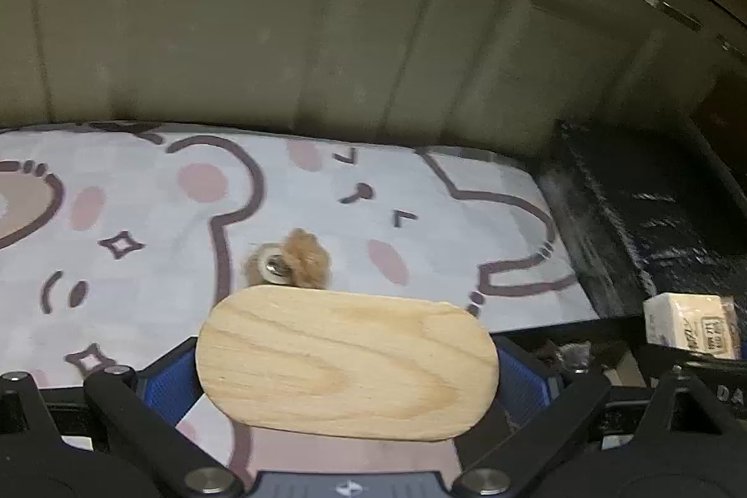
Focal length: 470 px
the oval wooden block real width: 0.04 m
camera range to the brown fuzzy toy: 0.33 m
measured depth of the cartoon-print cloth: 0.32 m
